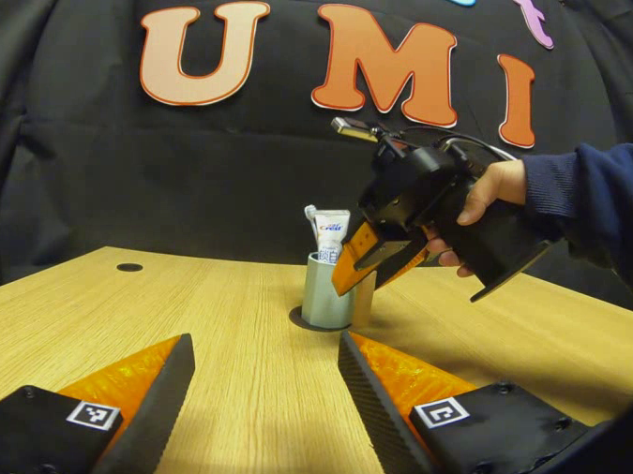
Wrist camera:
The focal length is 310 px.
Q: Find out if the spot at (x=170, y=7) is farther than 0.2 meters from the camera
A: Yes.
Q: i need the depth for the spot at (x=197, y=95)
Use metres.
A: Approximately 0.553 meters.
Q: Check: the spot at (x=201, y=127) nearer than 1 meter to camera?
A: Yes.
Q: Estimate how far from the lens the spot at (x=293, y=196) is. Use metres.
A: Approximately 0.673 meters.
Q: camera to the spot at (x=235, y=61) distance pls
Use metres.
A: Approximately 0.537 meters.
